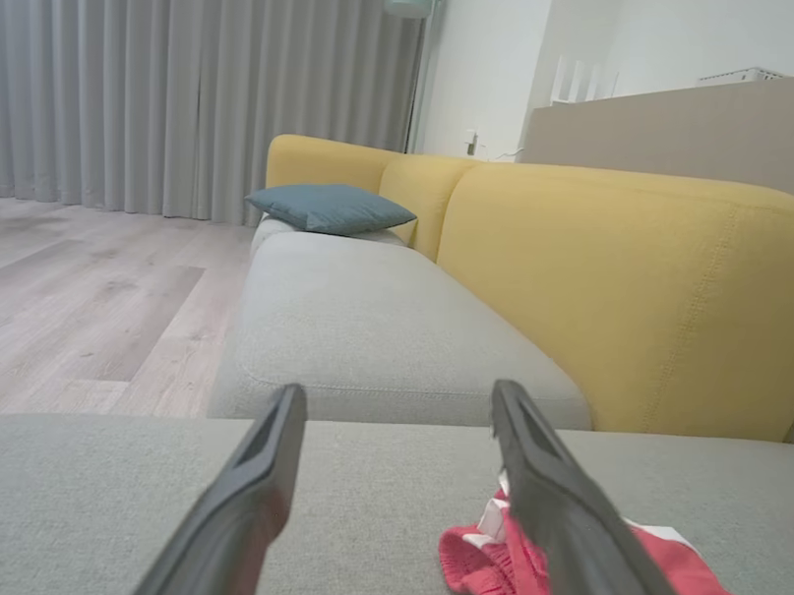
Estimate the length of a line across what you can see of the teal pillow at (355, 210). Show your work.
True span ~ 56.0 cm
Edge pixels: (260, 210), (409, 210)
Apparent span = 409 - 260 = 149 px
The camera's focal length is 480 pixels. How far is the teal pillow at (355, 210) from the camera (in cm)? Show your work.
Depth = focal length * true span / apparent span = 480 * 56.0 / 149 = 180.4 cm
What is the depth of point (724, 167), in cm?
94.7
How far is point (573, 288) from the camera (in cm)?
88.7
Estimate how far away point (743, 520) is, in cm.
40.4
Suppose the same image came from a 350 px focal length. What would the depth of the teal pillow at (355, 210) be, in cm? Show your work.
Depth = focal length * true span / apparent span = 350 * 56.0 / 149 = 131.5 cm
